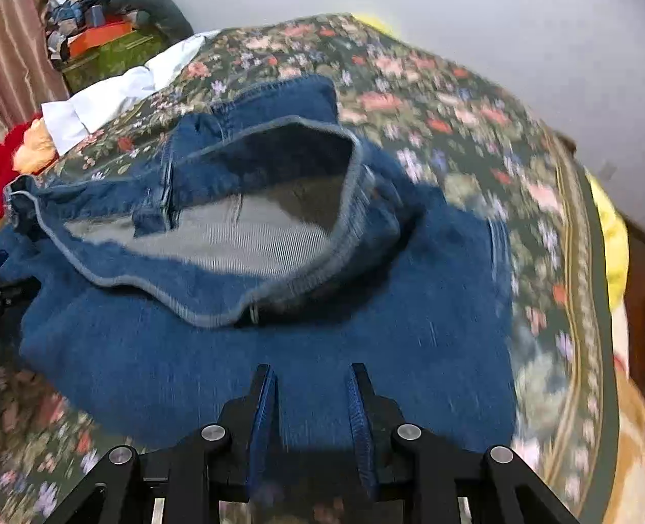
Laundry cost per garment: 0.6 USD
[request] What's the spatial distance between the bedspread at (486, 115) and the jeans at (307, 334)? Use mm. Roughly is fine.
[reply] 386 millimetres
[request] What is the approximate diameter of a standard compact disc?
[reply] A standard compact disc is approximately 12 centimetres in diameter.
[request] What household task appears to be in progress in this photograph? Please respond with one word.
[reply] Folding
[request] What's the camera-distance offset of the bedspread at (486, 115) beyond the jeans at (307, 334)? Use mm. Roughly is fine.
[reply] 193 millimetres
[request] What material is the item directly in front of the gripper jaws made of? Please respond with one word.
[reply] Denim
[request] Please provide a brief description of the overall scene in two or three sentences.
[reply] A blue denim garment lies on a dark green floral cover, with its waistband open toward the camera. The two dark jaws of a gripper extend into view from the bottom edge. A pale wall, a white cloth and some assorted items are visible in the background.
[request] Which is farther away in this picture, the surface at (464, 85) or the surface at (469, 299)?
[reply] The surface at (464, 85)
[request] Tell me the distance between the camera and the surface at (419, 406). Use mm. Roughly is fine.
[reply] 129 millimetres
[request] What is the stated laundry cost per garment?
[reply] 0.6 USD
